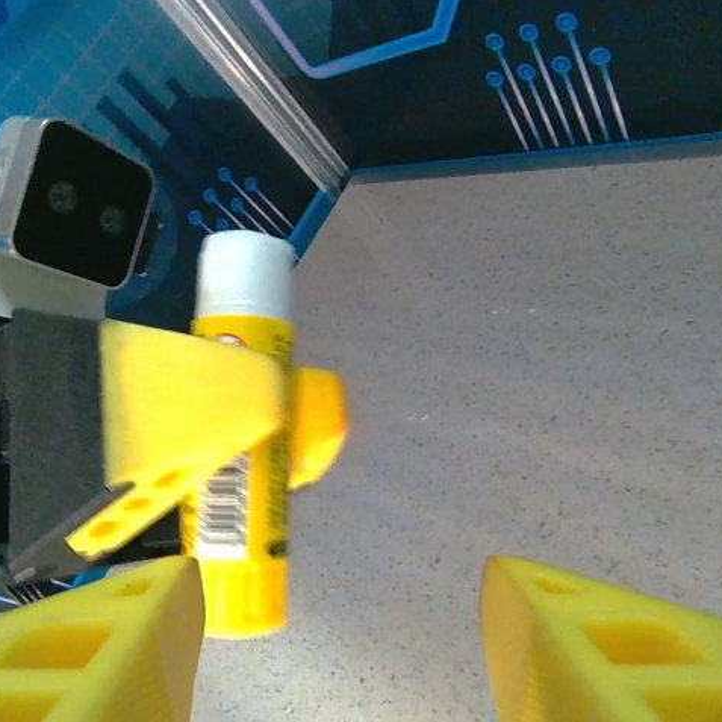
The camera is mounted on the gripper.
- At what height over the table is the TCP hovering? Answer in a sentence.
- The tips are 33.4 cm up.
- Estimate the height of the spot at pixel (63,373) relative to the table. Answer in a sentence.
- Its height is 36.5 cm.
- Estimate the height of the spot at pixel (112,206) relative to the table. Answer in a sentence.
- It's 36.1 cm up.
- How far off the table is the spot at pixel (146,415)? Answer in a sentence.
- It's 35.4 cm up.
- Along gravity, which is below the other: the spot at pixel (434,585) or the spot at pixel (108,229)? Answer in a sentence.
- The spot at pixel (434,585) is lower.
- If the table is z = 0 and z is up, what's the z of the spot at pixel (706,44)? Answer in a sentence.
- Its height is 7.4 cm.
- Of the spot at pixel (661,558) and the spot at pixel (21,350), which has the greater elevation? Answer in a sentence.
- It's the spot at pixel (21,350).
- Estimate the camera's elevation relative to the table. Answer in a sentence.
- The camera is at 41.1 cm.
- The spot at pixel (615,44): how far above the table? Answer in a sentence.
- It's 9.3 cm up.
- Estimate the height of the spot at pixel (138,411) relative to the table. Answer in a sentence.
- Its height is 35.5 cm.
